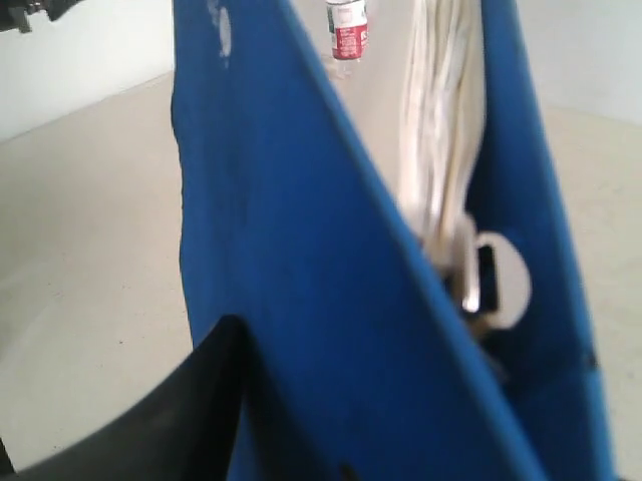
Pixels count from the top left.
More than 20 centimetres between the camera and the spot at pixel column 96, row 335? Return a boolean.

True

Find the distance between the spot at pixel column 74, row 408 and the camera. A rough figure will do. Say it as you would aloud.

Forty-one centimetres

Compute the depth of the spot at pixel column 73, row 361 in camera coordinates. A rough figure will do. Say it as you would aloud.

Forty-five centimetres

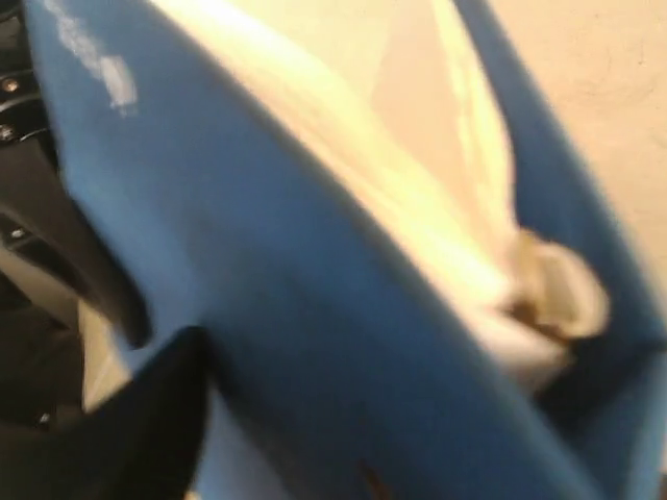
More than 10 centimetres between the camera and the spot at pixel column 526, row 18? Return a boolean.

True

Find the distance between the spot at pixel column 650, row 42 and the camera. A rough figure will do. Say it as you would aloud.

Eighteen centimetres

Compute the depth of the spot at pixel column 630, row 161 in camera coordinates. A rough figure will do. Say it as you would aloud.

Seventeen centimetres

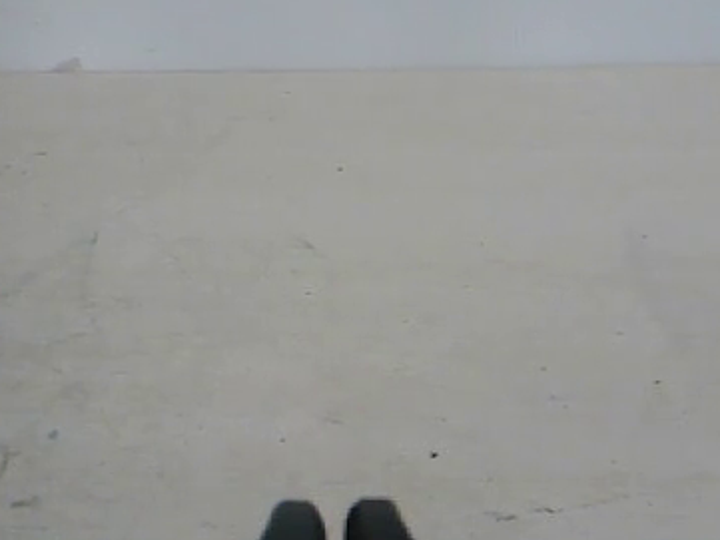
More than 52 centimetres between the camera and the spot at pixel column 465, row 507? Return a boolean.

False

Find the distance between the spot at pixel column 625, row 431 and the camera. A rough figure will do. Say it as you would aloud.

Thirty-seven centimetres

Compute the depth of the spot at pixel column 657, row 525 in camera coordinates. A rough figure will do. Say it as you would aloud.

Thirty-three centimetres

